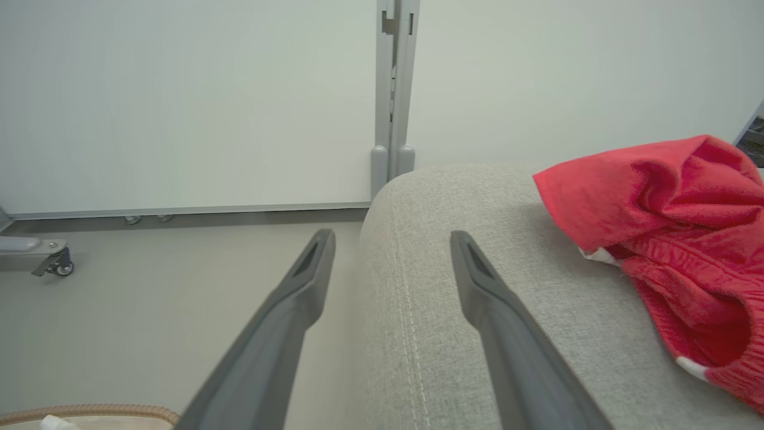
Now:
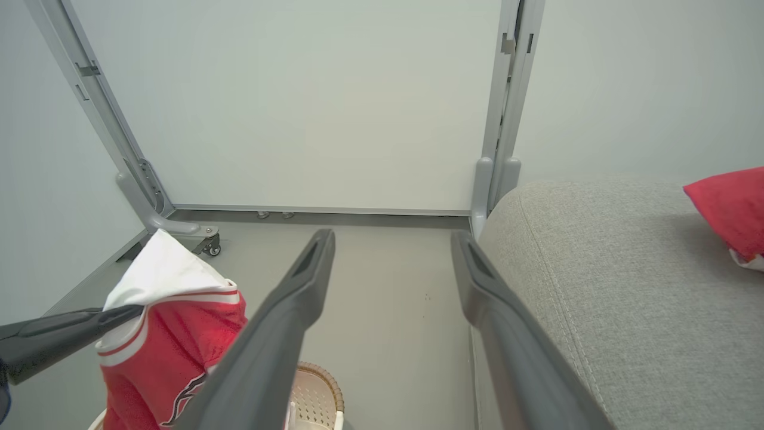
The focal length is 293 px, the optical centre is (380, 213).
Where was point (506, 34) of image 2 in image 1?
[386, 13]
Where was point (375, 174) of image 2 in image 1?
[261, 166]
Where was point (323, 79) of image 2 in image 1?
[181, 55]
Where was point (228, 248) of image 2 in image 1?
[84, 264]
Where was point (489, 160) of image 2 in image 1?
[383, 149]
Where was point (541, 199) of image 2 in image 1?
[409, 191]
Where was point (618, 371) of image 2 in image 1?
[450, 399]
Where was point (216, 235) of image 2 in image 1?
[64, 250]
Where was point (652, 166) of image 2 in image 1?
[532, 151]
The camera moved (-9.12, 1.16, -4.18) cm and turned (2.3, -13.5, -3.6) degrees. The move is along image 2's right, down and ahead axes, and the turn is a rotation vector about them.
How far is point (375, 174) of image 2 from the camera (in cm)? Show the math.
In image 1: (261, 166)
Lens distortion: small
Without the rotation = (261, 166) rotated by (-2.3, 13.5, 3.6) degrees = (339, 176)
Parallax in x = 339 - 375 = -36 px
Pixels from centre = 339 - 380 = -41 px
Depth = (focal length * move right - pixels from centre * move ahead) / parallax = (293 * (-9.12) - (-41) * (-4.18)) / (-36) = (-2672.16 - 171.38) / (-36) = -2843.54 / (-36) = 79.0 cm
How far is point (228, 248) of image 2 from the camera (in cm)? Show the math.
In image 1: (84, 264)
Lens distortion: too large to triangulate
Depth by eye: about 87.3 cm
